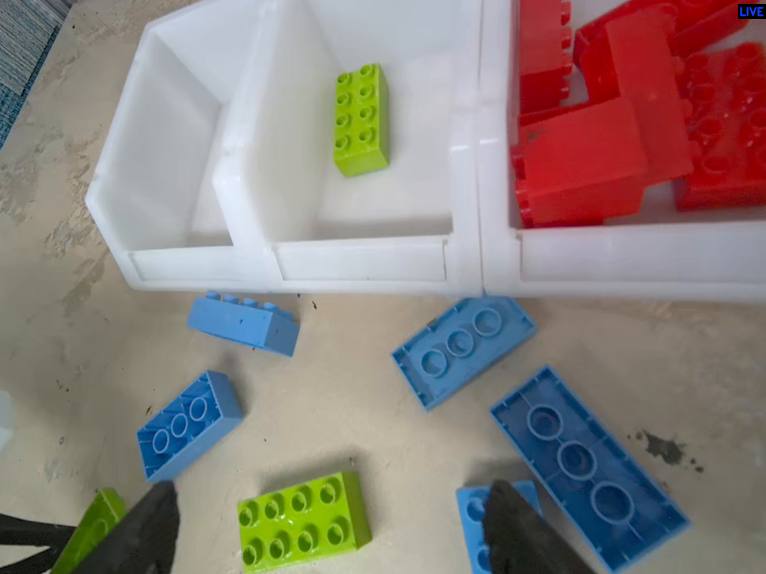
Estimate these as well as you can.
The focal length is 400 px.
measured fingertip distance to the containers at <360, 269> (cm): 12
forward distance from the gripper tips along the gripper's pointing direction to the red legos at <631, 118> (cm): 9
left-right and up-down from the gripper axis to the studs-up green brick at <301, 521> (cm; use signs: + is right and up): -1, -10
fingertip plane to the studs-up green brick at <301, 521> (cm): 6
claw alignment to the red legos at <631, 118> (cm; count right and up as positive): 11, 7
